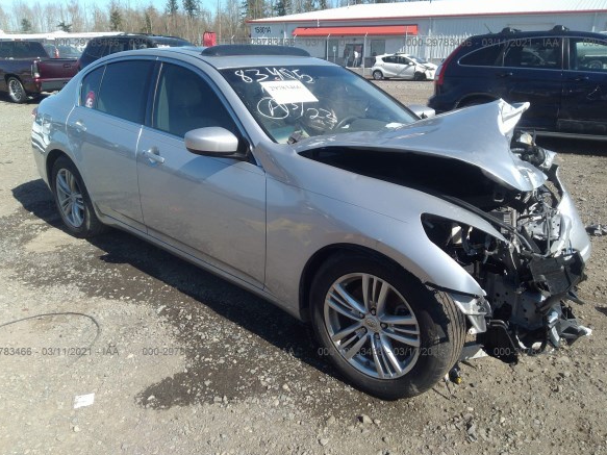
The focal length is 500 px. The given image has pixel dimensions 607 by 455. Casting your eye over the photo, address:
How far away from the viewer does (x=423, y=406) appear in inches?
104

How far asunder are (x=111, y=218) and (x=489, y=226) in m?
3.18

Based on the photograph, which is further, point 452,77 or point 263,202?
point 452,77

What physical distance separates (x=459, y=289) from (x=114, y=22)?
248 feet

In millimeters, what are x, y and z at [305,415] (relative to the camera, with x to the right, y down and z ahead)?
(11, 970, 2595)

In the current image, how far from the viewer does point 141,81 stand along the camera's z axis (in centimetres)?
390

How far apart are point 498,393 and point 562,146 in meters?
7.17

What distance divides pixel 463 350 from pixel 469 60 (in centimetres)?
707

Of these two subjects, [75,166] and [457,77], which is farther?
[457,77]

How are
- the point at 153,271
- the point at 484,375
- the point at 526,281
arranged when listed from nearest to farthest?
1. the point at 526,281
2. the point at 484,375
3. the point at 153,271

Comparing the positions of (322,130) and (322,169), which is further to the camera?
(322,130)

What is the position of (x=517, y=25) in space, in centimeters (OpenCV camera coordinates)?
(1533, -1443, 3566)

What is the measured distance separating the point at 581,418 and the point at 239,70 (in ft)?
9.39

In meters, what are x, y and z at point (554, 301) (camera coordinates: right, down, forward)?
(1.16, 0.34, 2.32)

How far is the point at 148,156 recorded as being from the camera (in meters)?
3.59

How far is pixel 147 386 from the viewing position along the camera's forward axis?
9.27 feet

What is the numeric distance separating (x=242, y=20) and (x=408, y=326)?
7650 cm

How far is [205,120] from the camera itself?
10.9 ft

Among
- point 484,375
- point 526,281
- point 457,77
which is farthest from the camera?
point 457,77

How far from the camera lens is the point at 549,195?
126 inches

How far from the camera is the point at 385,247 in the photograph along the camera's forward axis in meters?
2.39

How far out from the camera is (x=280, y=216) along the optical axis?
281 cm

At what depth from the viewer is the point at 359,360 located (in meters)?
2.77
